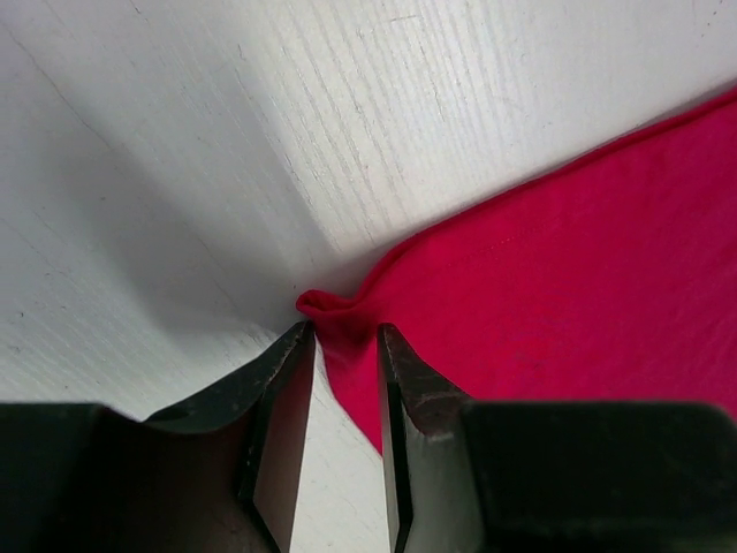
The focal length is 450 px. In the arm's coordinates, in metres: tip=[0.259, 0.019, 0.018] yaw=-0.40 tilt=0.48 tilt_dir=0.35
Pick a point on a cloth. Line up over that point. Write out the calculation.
Cloth: pixel (584, 285)
Going straight down, the gripper lands at: (342, 330)
Gap right in the picture: about 0.102 m
Gap up in the picture: about -0.006 m, ignoring height (the point only appears above the landing spot because of the viewpoint)
Picture right, in the arm's axes = (cos(yaw), sin(yaw)) = (cos(-0.40), sin(-0.40)) = (0.921, -0.389)
Picture up, in the arm's axes = (-sin(yaw), cos(yaw)) = (0.389, 0.921)
Move = gap right * picture right + gap up * picture up = 0.102 * (0.921, -0.389) + (-0.006) * (0.389, 0.921) = (0.092, -0.045) m
Goal = tip + move = (0.259, 0.019) + (0.092, -0.045) = (0.351, -0.026) m
Length of the move = sqrt(0.092^2 + (-0.045)^2) = 0.102 m
Lined up before the move (within 0.02 m)? 0.102 >= 0.02, so no
